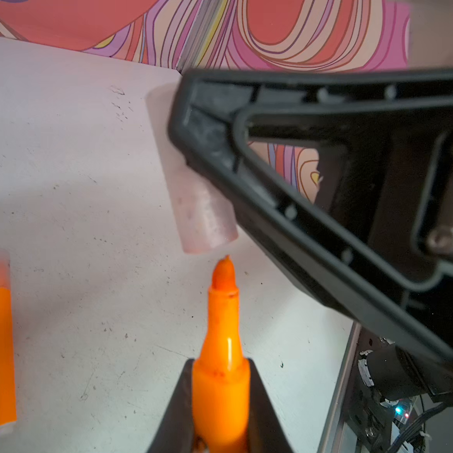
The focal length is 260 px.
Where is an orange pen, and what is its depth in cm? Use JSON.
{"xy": [220, 378], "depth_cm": 6.5}
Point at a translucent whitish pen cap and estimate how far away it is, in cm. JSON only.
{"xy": [202, 208], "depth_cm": 6.1}
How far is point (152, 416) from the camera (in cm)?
22.1
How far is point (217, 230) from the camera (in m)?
0.063
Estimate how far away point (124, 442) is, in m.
0.202
